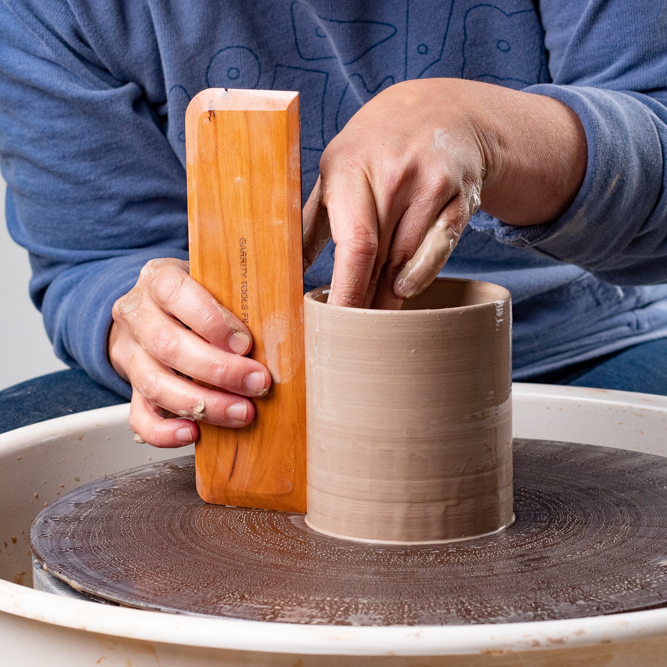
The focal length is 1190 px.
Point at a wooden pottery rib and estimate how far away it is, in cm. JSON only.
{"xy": [252, 281], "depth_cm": 55.6}
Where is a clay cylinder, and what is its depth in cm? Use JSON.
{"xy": [409, 416], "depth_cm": 50.1}
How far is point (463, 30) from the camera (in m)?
0.803
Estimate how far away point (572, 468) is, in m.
0.599
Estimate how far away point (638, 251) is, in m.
0.733
